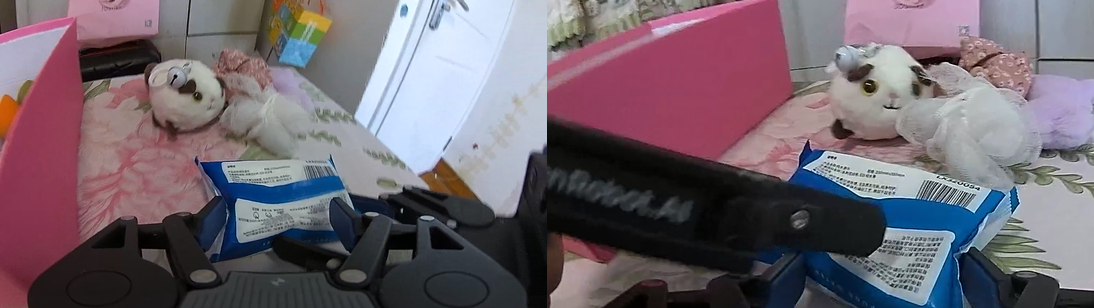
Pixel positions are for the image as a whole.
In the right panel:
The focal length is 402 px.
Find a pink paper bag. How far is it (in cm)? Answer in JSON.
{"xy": [915, 1], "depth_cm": 85.8}
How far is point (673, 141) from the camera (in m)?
0.26
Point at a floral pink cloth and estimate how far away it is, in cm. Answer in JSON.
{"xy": [998, 65], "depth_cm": 29.0}
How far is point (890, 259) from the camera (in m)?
0.13
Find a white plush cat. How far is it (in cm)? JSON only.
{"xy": [880, 98], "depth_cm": 26.6}
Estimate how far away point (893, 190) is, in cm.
16.3
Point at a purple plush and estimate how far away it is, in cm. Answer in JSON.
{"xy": [1068, 109], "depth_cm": 24.6}
